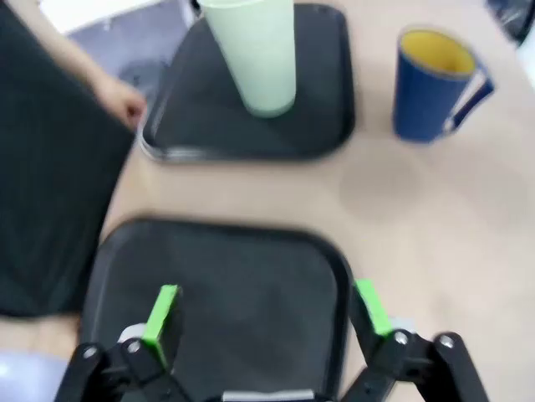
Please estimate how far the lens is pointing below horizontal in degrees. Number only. 63
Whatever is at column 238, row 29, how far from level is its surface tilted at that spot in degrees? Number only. 86
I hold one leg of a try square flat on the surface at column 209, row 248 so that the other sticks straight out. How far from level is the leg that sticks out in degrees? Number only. 89
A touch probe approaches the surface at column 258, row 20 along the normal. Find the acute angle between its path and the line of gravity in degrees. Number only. 90
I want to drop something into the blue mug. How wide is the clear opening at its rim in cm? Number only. 7.1
